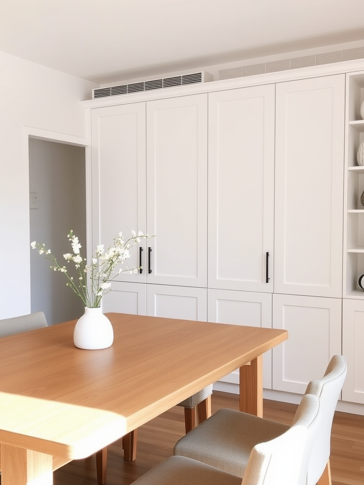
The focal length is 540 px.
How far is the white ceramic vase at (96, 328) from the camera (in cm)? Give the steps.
Edges: (93, 307), (93, 350)
Real size ≈ 17.0 cm
Size in the image = 350 − 307 = 43 px
Distance from the camera = focal length × real size / size in the image = 540 × 17.0 / 43 = 213.5 cm
